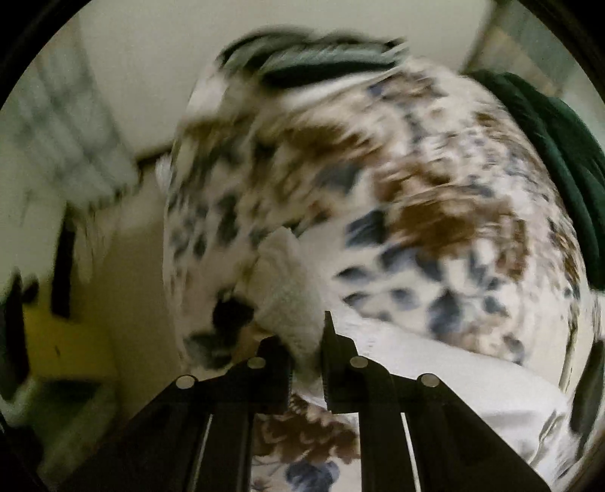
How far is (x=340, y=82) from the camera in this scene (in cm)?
20.7

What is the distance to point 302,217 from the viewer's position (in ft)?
0.662

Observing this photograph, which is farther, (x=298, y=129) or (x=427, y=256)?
(x=298, y=129)

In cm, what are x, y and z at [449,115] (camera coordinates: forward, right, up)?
(28.2, 25.2, 24.1)

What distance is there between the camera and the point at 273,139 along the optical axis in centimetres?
22.7

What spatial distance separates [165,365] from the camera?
522mm

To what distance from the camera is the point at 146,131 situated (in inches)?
23.60

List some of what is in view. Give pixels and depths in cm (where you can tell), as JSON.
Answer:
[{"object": "striped green cloth", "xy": [314, 56]}, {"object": "dark green blanket", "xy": [560, 159]}, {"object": "sweater", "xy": [288, 288], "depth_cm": 11.8}, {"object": "sheet", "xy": [377, 181], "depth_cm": 21.1}, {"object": "cream wall", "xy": [151, 56]}]

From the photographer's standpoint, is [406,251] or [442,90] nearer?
[406,251]

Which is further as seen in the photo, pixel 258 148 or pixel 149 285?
pixel 149 285

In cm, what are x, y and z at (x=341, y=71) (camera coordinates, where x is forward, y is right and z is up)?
(19.3, 4.3, 20.4)

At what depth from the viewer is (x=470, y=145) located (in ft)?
0.848

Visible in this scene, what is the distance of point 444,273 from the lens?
18.1cm

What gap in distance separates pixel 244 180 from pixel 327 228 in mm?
98

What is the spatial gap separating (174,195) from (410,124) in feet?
1.019

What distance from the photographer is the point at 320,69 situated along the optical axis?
0.611 feet

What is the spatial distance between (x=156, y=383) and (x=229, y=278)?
590 millimetres

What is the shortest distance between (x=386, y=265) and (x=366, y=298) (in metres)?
0.033
